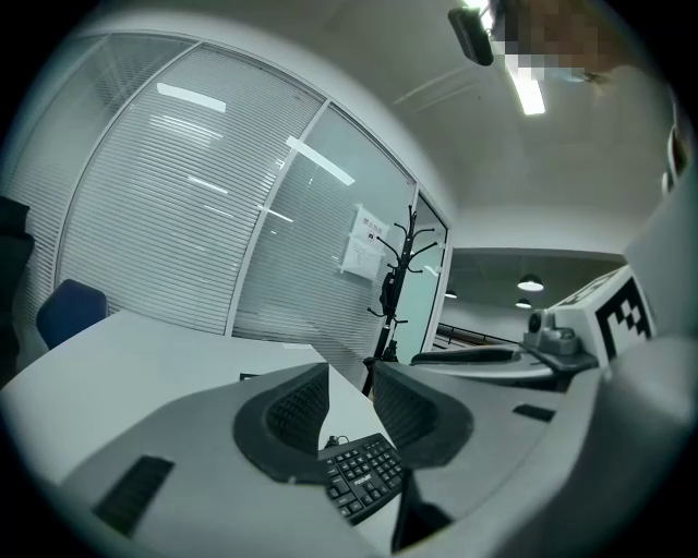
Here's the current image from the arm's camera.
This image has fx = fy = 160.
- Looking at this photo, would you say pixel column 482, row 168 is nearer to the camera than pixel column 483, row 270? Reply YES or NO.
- YES
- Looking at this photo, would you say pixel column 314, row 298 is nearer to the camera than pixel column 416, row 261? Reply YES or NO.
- YES
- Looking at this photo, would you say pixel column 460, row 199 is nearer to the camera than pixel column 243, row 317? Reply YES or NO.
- NO
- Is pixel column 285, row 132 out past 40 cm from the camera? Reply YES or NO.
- YES
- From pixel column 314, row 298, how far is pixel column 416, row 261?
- 123 cm
